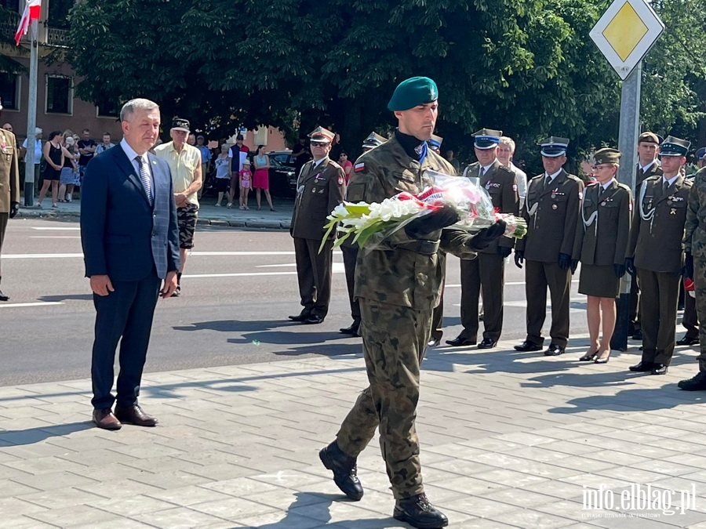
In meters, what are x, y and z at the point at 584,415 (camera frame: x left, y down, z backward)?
(-1.71, 1.12, -7.84)

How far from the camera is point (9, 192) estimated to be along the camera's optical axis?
12516 mm

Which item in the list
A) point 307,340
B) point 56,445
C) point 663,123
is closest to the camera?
point 56,445

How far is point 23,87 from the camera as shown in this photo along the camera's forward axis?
47250mm

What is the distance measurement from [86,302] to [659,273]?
6.66 meters

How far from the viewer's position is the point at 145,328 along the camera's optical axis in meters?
7.18

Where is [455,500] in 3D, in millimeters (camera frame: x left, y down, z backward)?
(-536, 1236, -5559)

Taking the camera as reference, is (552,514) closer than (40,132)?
Yes

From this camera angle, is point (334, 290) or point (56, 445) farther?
point (334, 290)

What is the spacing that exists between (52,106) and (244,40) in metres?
19.8

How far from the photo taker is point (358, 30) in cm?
3042

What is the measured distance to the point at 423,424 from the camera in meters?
7.31

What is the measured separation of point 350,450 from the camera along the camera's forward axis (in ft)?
18.3

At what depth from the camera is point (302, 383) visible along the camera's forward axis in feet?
28.2

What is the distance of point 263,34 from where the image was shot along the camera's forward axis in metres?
30.3

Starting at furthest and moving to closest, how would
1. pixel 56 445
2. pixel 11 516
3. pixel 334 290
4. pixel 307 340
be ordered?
1. pixel 334 290
2. pixel 307 340
3. pixel 56 445
4. pixel 11 516

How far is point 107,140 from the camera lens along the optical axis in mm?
30609

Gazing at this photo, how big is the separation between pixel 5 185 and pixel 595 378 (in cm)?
720

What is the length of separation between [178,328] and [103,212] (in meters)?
4.62

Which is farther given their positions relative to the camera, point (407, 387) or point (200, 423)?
point (200, 423)

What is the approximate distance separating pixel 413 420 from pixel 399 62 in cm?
2595

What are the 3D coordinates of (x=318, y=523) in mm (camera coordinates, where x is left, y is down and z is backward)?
(168, 1248, -5121)

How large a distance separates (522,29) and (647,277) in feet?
79.5
